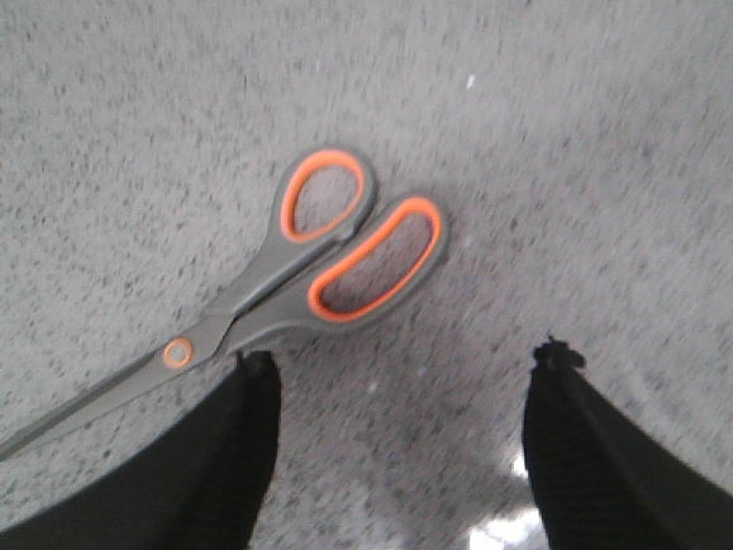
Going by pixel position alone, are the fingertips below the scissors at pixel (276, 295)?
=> yes
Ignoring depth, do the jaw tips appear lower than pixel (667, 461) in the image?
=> no
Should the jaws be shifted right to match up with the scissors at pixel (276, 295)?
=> no
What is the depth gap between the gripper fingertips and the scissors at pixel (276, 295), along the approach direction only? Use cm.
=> about 12.8 cm
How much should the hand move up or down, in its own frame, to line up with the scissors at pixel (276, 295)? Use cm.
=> down 4.5 cm
